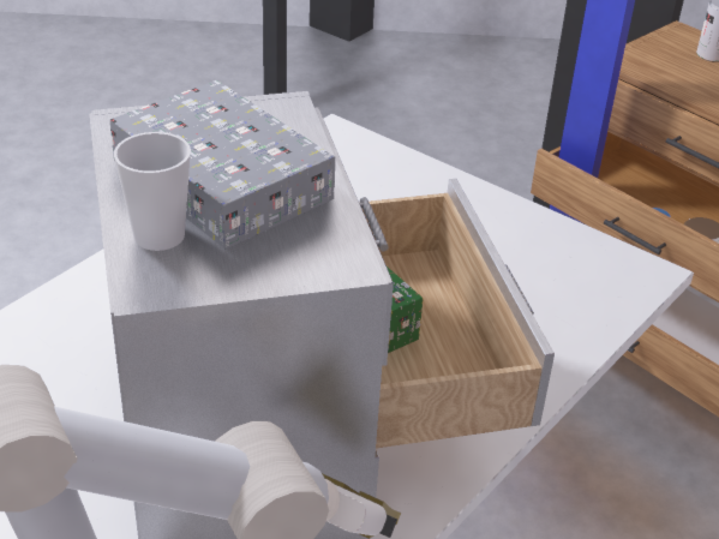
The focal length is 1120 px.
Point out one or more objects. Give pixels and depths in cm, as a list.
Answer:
- cup (155, 190): 115.9 cm
- box (237, 161): 125.7 cm

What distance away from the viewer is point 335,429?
1.307 meters

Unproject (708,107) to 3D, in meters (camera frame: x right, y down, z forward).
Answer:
(0.700, -0.325, 2.305)

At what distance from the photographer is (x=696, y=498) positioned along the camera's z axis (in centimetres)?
236.2

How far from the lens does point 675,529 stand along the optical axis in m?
2.293

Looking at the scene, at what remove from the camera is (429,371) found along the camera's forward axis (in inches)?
58.43

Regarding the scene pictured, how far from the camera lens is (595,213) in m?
2.379

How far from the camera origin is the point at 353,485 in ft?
4.514

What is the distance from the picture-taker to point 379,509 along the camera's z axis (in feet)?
3.881

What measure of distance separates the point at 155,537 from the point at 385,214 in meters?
0.570

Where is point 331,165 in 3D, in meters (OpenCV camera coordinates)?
(-0.031, -0.118, 1.276)

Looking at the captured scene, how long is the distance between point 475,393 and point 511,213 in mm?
749

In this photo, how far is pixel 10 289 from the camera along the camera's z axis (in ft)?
9.157
